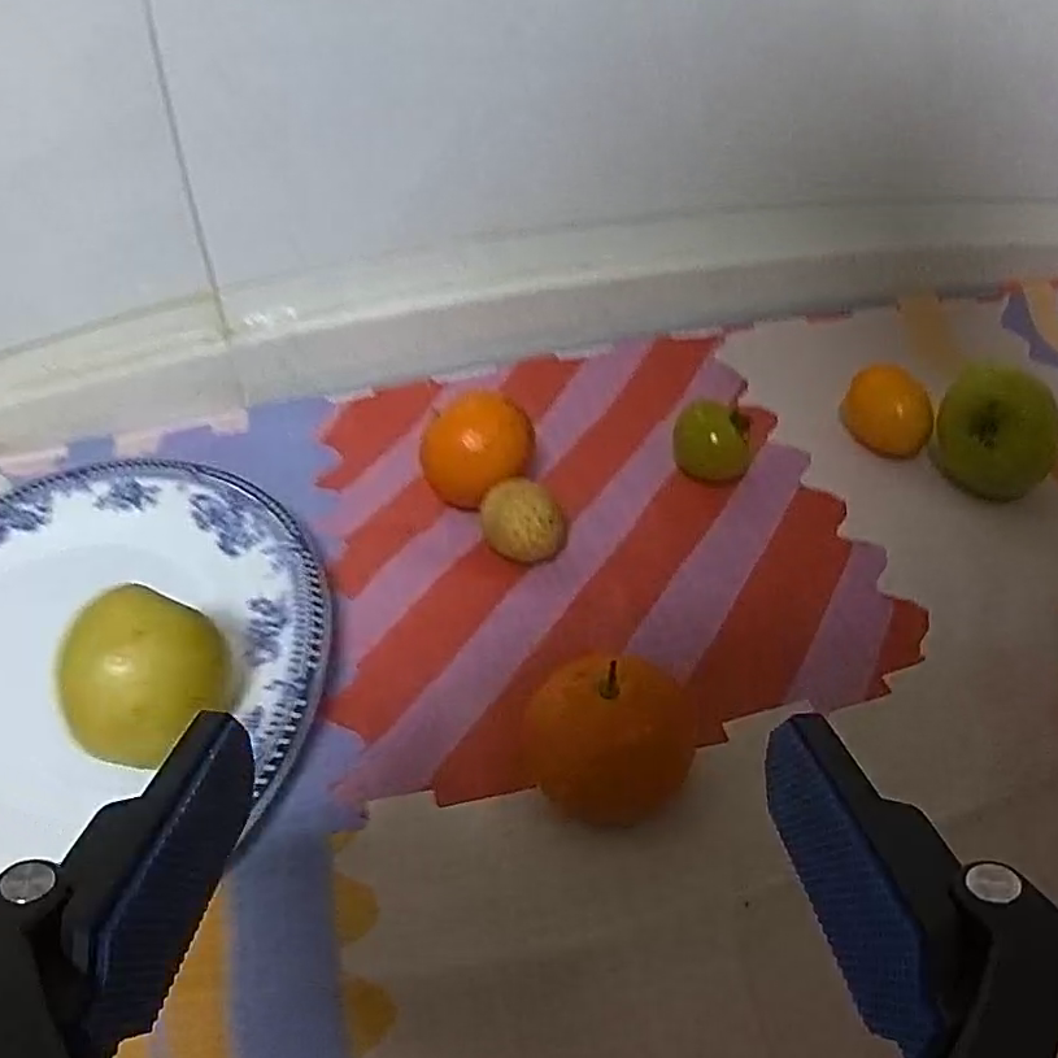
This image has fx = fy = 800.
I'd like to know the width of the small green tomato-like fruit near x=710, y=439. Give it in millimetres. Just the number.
28
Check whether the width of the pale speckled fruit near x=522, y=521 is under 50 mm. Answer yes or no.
Yes.
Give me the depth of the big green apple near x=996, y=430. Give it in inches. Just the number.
9.6
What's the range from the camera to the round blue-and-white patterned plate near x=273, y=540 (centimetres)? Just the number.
25.0
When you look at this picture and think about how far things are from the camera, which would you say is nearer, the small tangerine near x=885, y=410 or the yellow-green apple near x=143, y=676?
yellow-green apple
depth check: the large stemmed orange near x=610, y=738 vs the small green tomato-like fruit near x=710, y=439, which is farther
small green tomato-like fruit
